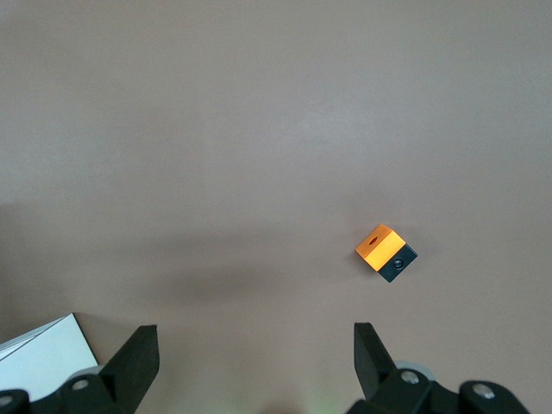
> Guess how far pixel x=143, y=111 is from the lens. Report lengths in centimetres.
63.5 cm.
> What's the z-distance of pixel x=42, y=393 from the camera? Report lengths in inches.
21.4 in.
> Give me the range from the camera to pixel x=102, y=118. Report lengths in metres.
0.638 m.
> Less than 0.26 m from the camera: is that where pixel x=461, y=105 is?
No.
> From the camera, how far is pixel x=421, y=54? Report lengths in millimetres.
617 mm.
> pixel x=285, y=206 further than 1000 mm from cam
No.
